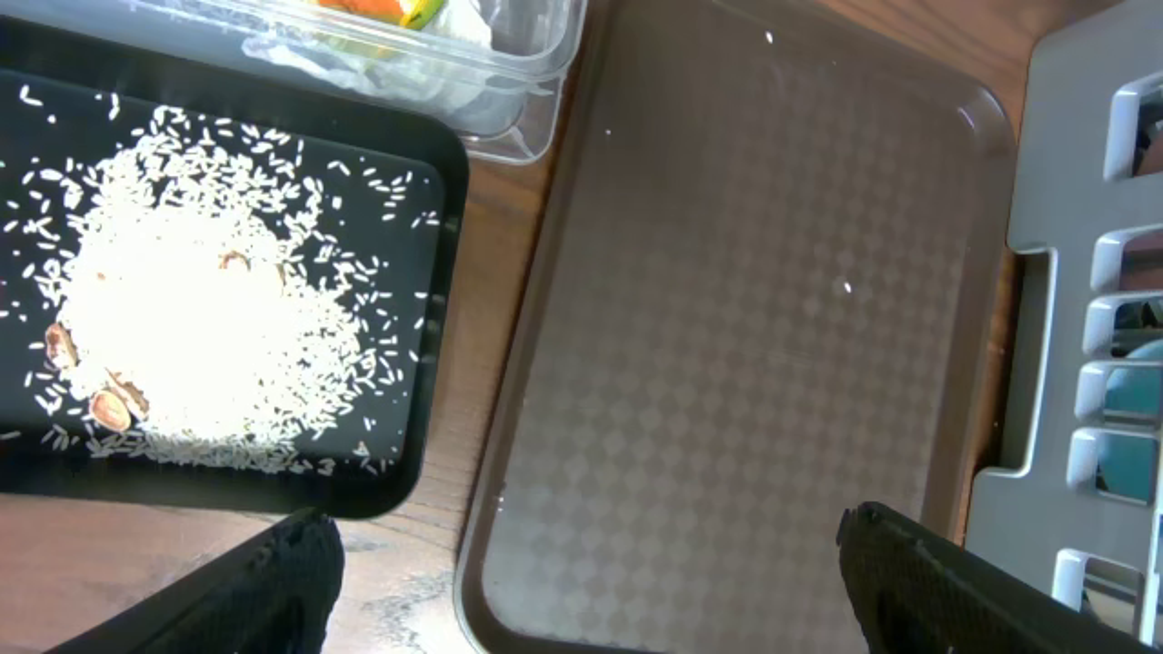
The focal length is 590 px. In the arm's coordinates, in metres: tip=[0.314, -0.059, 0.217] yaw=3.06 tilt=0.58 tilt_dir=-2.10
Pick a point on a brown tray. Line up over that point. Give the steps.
Brown tray: at (749, 355)
Going straight down, the gripper lands at: (465, 414)
Gap right in the picture ~ 0.167 m
Gap up in the picture ~ 0.034 m
Picture right, in the arm's axes = (cos(yaw), sin(yaw)) = (cos(3.06), sin(3.06)) = (-0.997, 0.082)
Picture up, in the arm's axes = (-sin(yaw), cos(yaw)) = (-0.082, -0.997)
Move = gap right * picture right + gap up * picture up = 0.167 * (-0.997, 0.082) + 0.034 * (-0.082, -0.997) = (-0.169, -0.020) m
Target = tip + move = (0.314, -0.059) + (-0.169, -0.020) = (0.145, -0.079) m
Length of the move = sqrt((-0.169)**2 + (-0.020)**2) = 0.170 m
Lined up to begin with (within 0.02 m)? 0.170 >= 0.02, so no
